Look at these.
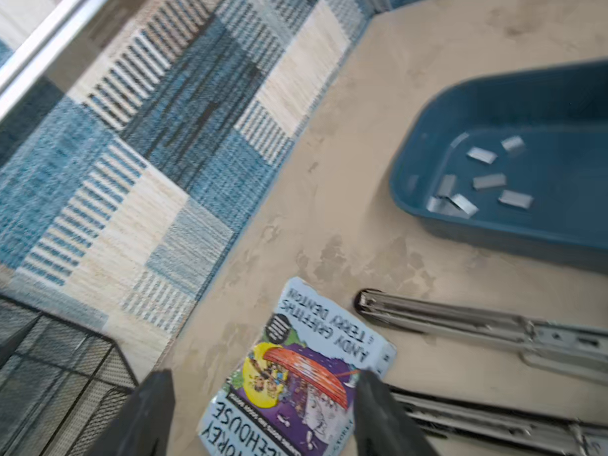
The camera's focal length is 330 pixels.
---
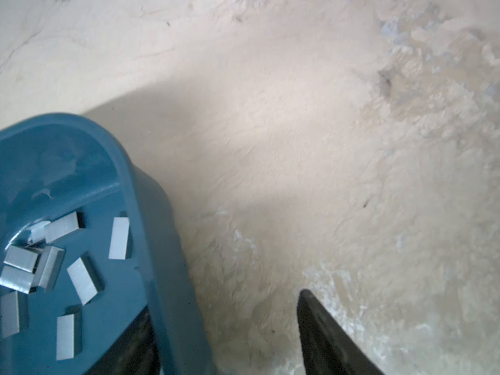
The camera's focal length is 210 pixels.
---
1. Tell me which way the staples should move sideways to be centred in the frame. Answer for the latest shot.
right
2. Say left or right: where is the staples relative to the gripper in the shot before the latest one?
right
